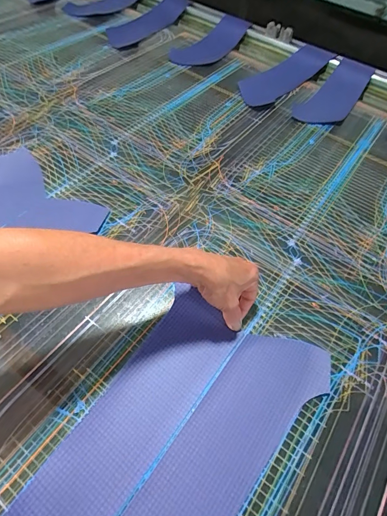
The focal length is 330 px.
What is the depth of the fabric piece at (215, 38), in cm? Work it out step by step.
Endpoints: (179, 65), (246, 21)
Actual size ≈ 22.0 cm
Apparent size = √((246 - 179)² + (65 - 21)²) = 80 px
Depth = focal length · actual size / apparent size = 330 · 22.0 / 80 = 90.8 cm
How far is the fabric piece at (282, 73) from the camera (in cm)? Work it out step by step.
Endpoints: (244, 101), (331, 52)
Actual size ≈ 24.9 cm
Apparent size = √((331 - 244)² + (101 - 52)²) = 100 px
Depth = focal length · actual size / apparent size = 330 · 24.9 / 100 = 82.2 cm
